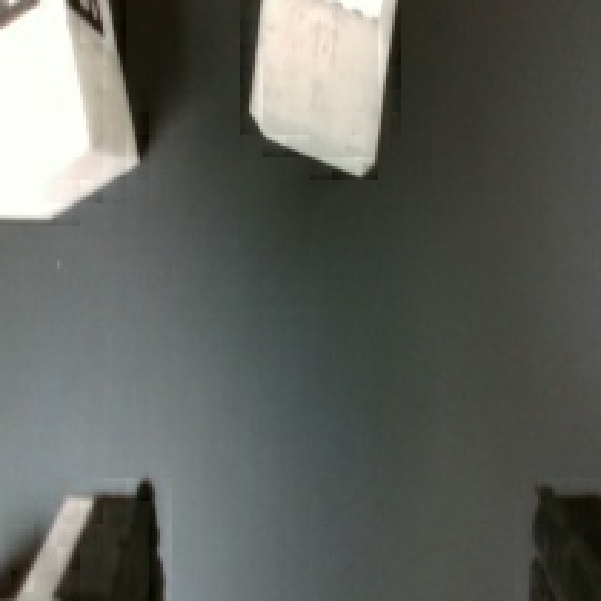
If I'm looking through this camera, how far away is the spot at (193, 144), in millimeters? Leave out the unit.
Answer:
138
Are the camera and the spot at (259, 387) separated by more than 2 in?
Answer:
yep
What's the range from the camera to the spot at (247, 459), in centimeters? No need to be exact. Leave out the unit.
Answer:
14
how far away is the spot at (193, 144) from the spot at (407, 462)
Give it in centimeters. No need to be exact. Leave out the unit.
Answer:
9
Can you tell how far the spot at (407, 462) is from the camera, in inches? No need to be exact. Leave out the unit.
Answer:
5
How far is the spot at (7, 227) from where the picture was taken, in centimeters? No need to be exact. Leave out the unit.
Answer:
14
